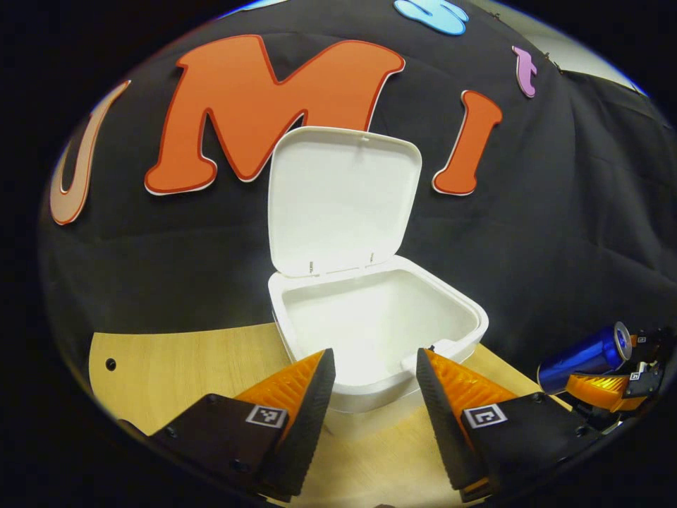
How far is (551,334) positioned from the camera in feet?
1.205

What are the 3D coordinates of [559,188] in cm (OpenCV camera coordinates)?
(52.5, -19.5, 32.7)

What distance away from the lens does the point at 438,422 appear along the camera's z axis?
69 millimetres

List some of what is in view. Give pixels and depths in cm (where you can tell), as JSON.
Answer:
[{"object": "white desktop bin", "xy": [376, 396], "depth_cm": 14.0}, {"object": "light wooden table", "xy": [171, 359]}, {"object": "can", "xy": [584, 355]}]

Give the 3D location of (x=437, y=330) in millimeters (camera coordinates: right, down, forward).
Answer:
(127, 115, 259)

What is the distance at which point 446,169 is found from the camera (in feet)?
1.331

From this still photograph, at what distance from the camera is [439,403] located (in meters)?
0.075

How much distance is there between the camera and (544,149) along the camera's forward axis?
33.5cm

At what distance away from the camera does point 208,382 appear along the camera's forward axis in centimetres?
33.2

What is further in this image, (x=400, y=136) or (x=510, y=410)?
(x=400, y=136)

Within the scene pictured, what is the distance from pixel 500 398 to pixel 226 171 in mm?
402

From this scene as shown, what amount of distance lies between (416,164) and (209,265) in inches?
15.46

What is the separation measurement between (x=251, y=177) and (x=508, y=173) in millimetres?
596

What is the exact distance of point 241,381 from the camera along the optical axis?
0.353 meters

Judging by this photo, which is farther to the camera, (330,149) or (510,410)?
(330,149)

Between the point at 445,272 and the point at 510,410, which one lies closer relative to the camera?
the point at 510,410

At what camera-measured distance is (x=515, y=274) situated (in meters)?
0.436

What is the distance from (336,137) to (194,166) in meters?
0.219
